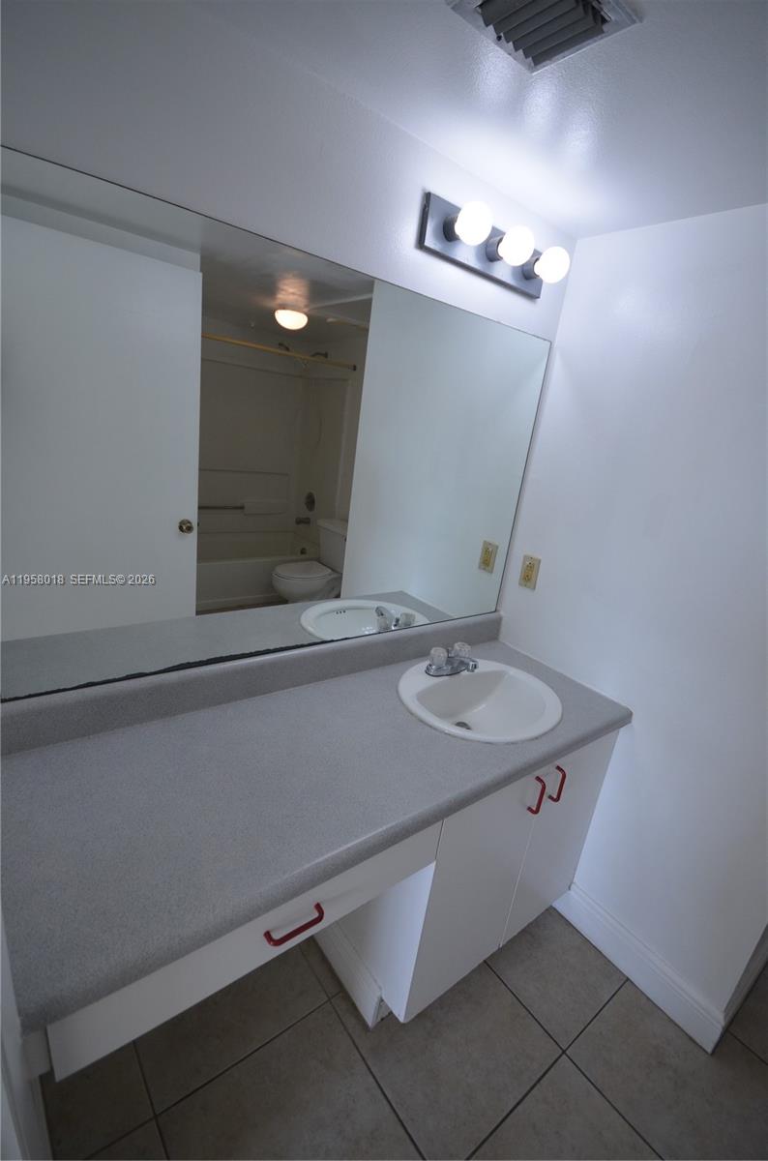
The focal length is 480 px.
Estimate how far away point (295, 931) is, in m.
0.814
